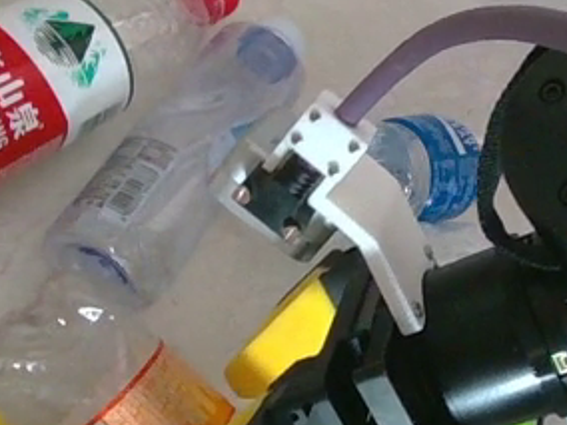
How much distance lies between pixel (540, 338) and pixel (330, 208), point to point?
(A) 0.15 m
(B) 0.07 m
B
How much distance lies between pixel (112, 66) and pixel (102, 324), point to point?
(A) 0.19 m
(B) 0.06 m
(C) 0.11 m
C
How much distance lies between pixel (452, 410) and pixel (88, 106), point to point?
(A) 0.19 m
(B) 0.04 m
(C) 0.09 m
A
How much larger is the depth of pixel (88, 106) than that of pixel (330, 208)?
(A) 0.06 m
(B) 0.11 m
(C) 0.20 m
B
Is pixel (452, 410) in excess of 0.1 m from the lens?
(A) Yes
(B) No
A
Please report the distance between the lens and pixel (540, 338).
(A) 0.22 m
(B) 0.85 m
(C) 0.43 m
A
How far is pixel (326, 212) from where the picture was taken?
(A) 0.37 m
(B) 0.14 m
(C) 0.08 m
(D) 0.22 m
D
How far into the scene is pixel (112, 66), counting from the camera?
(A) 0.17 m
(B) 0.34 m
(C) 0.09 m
B
